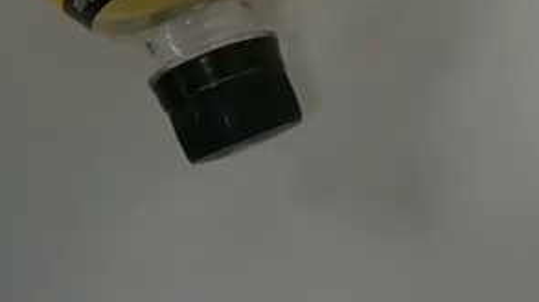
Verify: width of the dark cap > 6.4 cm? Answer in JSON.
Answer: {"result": false}
